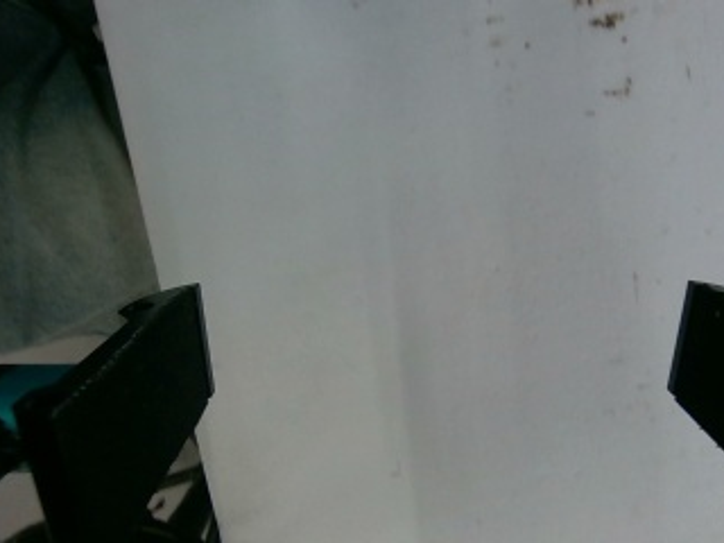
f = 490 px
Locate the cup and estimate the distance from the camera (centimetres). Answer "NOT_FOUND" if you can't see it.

NOT_FOUND

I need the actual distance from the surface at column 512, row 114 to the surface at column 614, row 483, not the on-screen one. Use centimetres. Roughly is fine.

Best guess: 20 cm.

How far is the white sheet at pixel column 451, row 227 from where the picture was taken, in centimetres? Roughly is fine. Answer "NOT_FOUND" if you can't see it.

Its depth is about 24 cm.

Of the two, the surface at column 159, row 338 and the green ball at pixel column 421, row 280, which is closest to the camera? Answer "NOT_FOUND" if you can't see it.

NOT_FOUND

